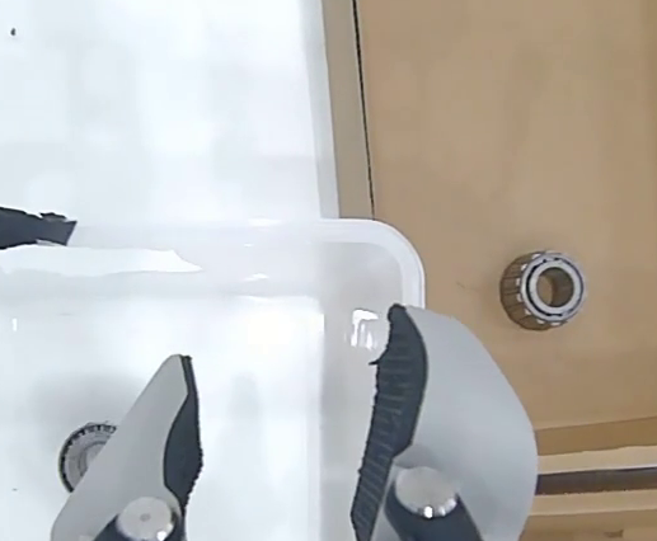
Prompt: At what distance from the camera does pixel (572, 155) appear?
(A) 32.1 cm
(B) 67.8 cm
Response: (A)

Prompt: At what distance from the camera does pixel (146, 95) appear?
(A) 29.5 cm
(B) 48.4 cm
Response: (A)

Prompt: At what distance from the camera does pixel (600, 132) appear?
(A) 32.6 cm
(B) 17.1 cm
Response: (A)

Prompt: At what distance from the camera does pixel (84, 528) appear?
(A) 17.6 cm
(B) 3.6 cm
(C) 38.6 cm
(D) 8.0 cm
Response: (D)

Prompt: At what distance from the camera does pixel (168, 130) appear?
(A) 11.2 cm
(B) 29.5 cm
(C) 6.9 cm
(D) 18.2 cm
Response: (B)

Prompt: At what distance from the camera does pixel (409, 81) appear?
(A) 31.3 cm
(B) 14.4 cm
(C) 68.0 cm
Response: (A)

